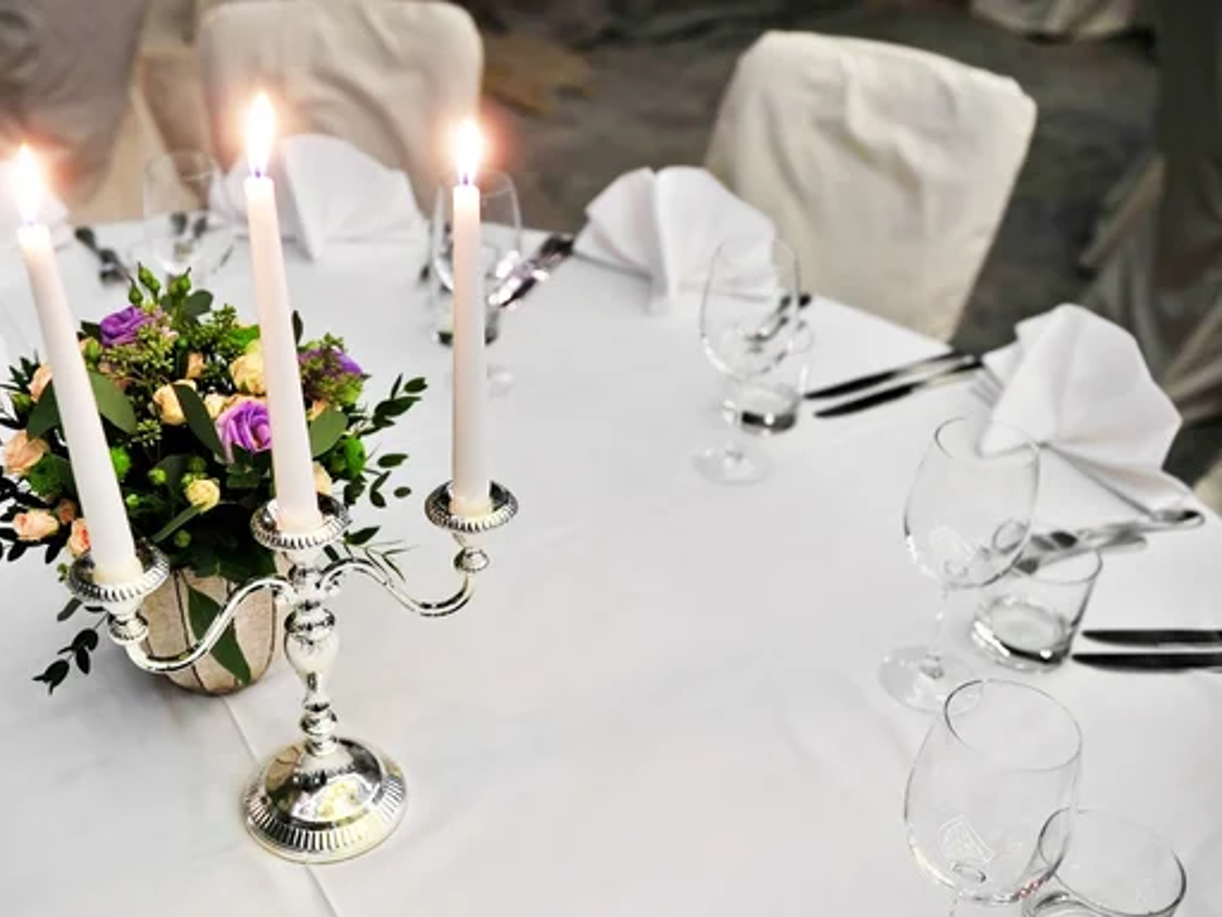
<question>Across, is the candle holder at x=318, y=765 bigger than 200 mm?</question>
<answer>yes</answer>
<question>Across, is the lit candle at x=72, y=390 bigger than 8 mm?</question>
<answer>yes</answer>
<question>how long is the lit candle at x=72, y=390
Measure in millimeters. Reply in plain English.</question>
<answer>Physically, the lit candle at x=72, y=390 is about 248 mm in length.</answer>
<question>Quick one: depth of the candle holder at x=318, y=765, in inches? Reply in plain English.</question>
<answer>The depth of the candle holder at x=318, y=765 is 54.0 in.</answer>
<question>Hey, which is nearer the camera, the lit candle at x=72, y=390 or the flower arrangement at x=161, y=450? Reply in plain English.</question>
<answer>In the comparison between the lit candle at x=72, y=390 and the flower arrangement at x=161, y=450, the closer to the camera is the lit candle.</answer>
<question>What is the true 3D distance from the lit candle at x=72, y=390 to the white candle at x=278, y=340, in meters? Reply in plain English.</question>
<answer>The lit candle at x=72, y=390 and the white candle at x=278, y=340 are 0.117 m apart.</answer>
